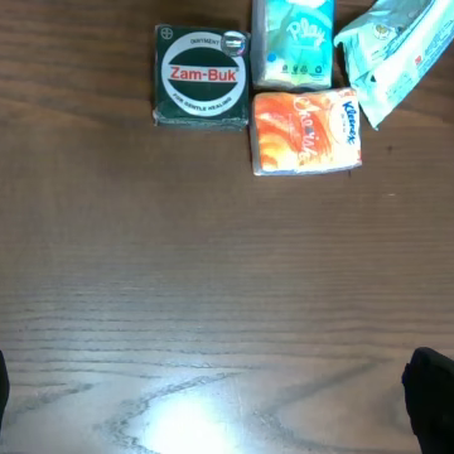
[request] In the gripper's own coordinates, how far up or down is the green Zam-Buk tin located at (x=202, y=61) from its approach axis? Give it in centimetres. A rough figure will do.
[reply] 5 cm up
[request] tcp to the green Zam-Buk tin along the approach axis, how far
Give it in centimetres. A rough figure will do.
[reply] 22 cm
